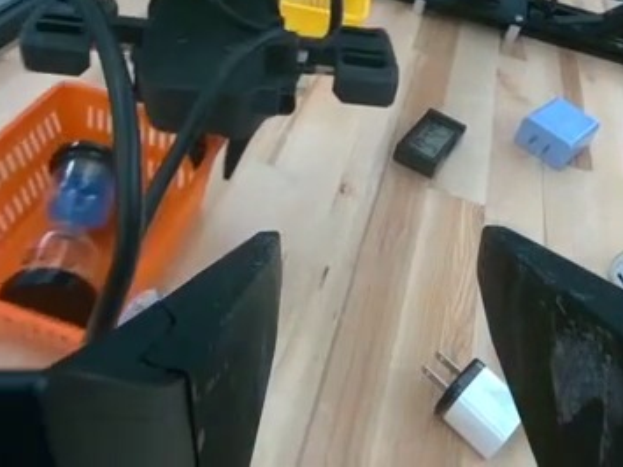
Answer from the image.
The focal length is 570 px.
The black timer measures 3.5 cm across.
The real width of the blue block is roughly 4.9 cm.
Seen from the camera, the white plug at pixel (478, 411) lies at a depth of 26.8 cm.
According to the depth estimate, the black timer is 43.0 cm from the camera.
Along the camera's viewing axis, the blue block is 45.5 cm out.
